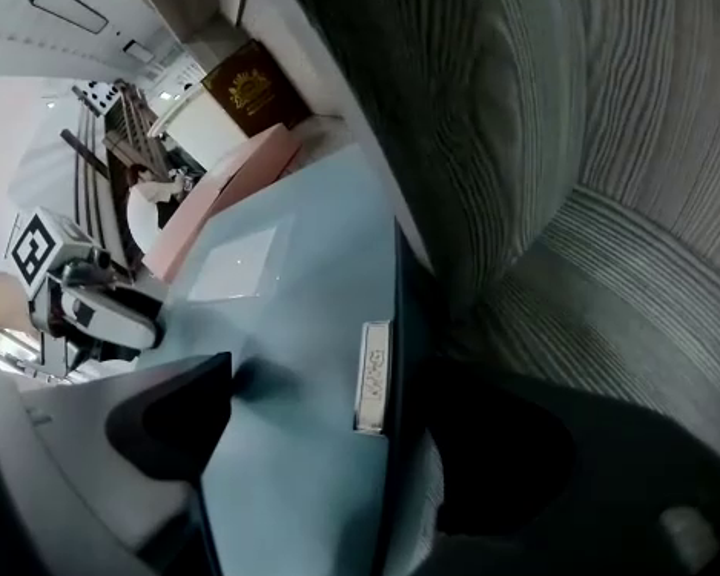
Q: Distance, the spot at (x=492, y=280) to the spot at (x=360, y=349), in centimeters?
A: roughly 8.0 cm
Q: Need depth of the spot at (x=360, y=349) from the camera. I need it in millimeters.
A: roughly 94 mm
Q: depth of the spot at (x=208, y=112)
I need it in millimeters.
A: roughly 771 mm
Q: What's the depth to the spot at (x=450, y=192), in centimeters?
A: roughly 6.3 cm
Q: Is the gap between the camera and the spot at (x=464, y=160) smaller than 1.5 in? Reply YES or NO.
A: NO
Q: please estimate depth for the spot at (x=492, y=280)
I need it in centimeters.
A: roughly 12.0 cm
